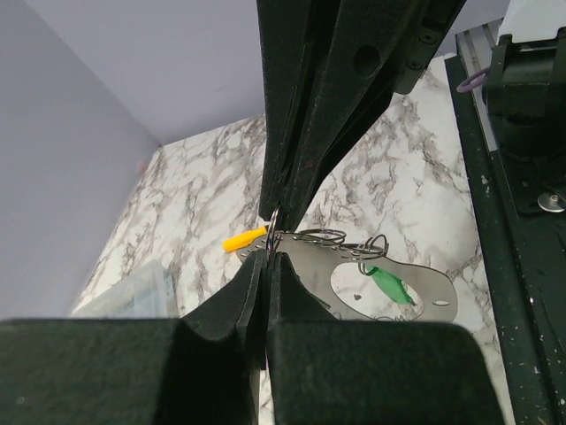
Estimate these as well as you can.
Which would the camera see as farther away: point (89, 297) or point (485, 286)? -> point (89, 297)
Would you say point (313, 226) sits under 120 cm away from the camera? Answer yes or no. -> yes
distance camera point (414, 243)
Give it in cm. No need to be exact. -> 42
Does point (378, 309) fall at a range of less than 70 cm from the camera? Answer yes or no. -> yes
What's the distance to point (49, 114) from the camera position? Give it in cm. No need to be exact. -> 68
Is point (429, 114) at less than 74 cm from the camera? Answer yes or no. -> yes
How far is point (414, 243) from point (49, 114)? Give it in cm. No need to be exact. -> 72
